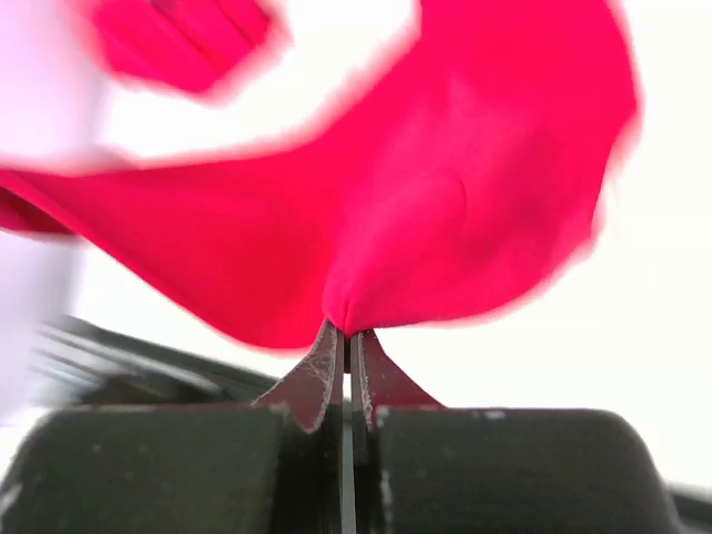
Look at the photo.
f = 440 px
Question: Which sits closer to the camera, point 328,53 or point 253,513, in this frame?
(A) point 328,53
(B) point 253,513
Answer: B

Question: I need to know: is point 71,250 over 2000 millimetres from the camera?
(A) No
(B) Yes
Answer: A

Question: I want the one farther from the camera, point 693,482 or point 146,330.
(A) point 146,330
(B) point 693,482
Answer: A

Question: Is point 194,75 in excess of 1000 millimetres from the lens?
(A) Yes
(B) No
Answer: B

